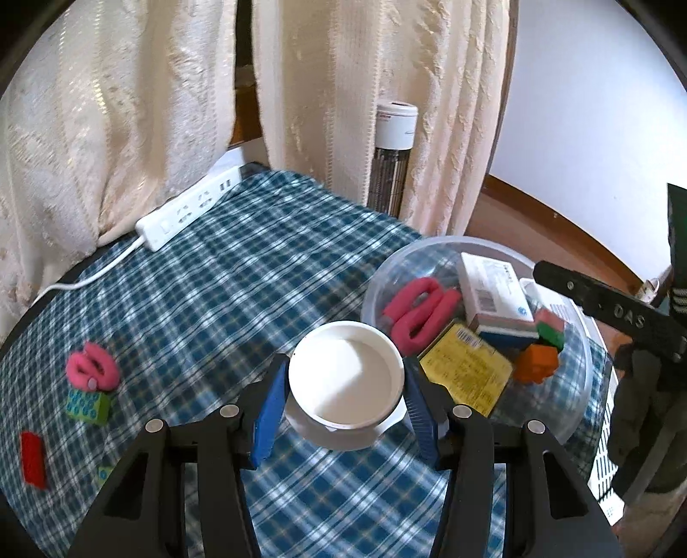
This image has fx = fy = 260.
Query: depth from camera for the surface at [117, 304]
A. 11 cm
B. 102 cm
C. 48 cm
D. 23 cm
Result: D
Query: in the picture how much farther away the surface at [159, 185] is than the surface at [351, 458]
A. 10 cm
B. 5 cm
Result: A
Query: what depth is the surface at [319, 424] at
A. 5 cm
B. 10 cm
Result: B
